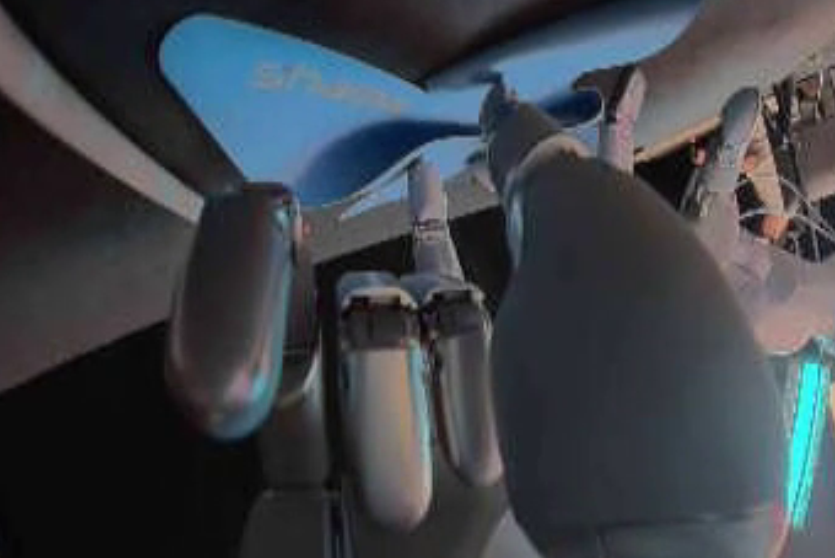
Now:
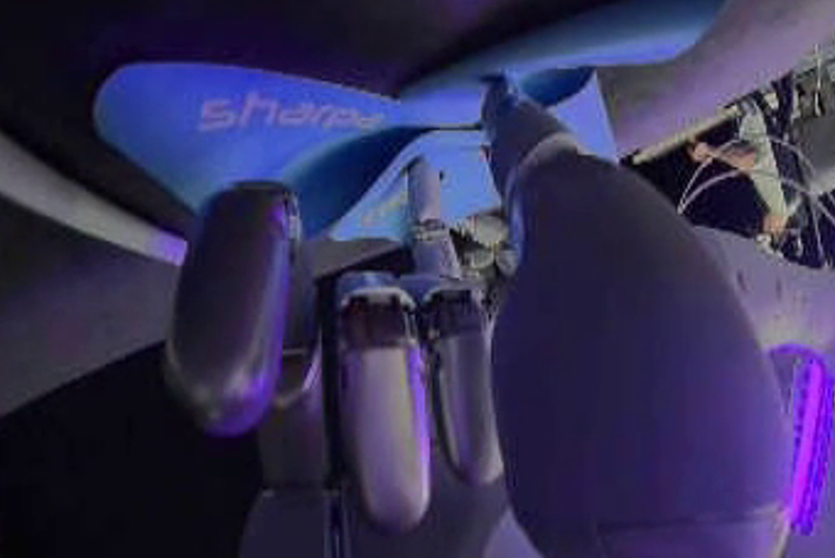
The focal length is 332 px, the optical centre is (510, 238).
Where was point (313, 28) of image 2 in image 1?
[348, 16]
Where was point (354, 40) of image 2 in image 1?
[383, 29]
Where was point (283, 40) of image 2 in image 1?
[321, 25]
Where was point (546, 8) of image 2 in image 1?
[552, 8]
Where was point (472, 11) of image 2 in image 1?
[487, 8]
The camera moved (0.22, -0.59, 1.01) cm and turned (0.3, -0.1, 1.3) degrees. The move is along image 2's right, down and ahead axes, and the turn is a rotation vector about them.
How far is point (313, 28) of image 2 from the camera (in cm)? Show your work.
Same point in image 1: (348, 16)
Lens distortion: too large to triangulate
Depth by eye ≈ 5.8 cm
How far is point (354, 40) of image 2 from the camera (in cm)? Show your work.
Same point in image 1: (383, 29)
Lens distortion: too large to triangulate
Depth by eye ≈ 6.9 cm
